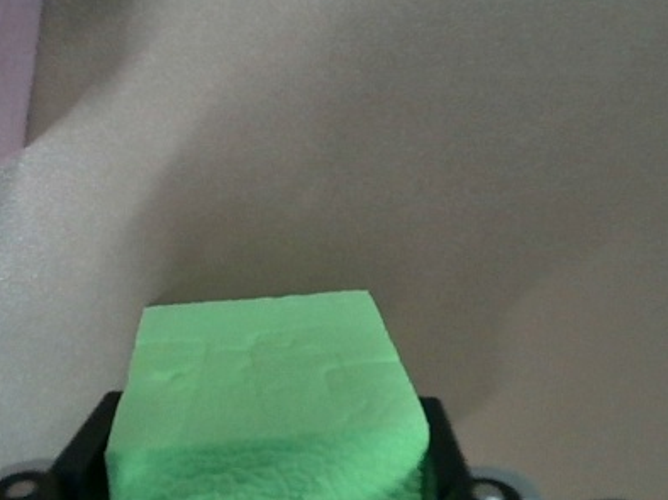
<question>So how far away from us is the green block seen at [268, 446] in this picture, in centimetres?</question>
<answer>11.8 centimetres</answer>
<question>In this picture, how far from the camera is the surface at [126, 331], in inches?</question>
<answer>6.9 inches</answer>
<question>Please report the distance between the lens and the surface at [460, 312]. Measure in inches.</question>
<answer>7.3 inches</answer>
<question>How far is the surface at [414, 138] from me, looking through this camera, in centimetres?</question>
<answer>16.9 centimetres</answer>
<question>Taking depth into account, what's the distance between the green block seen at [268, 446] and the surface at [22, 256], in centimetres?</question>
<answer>8.9 centimetres</answer>
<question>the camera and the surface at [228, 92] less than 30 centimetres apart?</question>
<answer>yes</answer>
